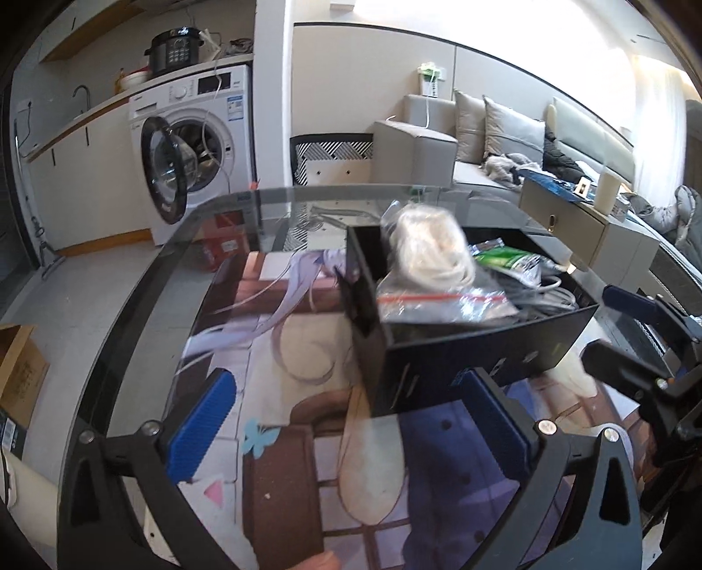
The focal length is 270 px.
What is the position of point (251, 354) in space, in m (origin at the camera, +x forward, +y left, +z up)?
(0.196, 0.076, -0.049)

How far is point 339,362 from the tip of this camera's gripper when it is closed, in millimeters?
67

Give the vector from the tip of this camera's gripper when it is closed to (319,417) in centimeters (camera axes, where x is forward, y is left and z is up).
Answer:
(2.9, 1.9, -4.6)

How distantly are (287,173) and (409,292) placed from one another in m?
1.356

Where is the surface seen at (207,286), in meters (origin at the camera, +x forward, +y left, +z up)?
(0.259, 0.150, 0.006)

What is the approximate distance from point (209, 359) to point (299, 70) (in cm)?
170.3

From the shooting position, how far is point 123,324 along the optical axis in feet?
0.689

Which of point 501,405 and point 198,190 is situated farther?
point 198,190

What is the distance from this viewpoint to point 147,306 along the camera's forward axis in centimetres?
23.3

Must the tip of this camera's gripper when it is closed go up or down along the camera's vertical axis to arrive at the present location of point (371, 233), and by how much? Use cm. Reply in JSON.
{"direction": "up", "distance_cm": 7.9}

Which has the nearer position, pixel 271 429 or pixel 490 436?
pixel 490 436

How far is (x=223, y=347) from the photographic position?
7.81 inches

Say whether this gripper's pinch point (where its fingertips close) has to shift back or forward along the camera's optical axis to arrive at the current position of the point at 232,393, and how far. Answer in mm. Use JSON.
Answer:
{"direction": "back", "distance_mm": 30}

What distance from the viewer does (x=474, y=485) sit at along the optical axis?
0.391 feet

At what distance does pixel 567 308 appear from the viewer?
0.457ft

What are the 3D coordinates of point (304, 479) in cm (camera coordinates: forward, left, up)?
(12.6, 2.6, -10.8)

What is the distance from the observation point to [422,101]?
4.194ft

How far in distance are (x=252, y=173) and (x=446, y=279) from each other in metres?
1.217

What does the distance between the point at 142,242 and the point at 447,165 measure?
1.672 meters

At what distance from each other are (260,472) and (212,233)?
33.5 centimetres

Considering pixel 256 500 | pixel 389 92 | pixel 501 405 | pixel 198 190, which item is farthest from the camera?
pixel 389 92

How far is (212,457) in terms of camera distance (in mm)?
129

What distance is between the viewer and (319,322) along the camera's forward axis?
22.6 cm

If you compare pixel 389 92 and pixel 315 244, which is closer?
pixel 315 244

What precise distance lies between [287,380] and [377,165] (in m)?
1.550

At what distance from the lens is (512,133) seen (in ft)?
3.624

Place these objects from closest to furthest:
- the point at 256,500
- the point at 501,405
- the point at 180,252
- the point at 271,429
the point at 501,405
the point at 256,500
the point at 271,429
the point at 180,252
